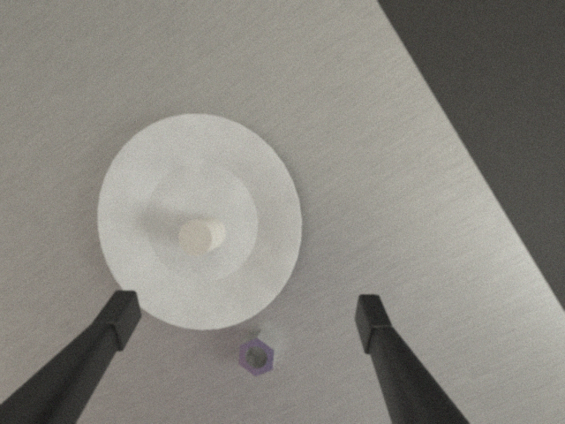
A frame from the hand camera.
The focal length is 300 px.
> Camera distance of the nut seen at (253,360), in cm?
Depth: 34.4 centimetres.
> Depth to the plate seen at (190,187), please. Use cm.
Approximately 34.6 centimetres.
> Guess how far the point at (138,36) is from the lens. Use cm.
34.7 centimetres.
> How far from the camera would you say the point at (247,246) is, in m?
Depth: 0.340 metres.
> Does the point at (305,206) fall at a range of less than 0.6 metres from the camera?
yes
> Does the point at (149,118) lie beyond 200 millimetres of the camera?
yes
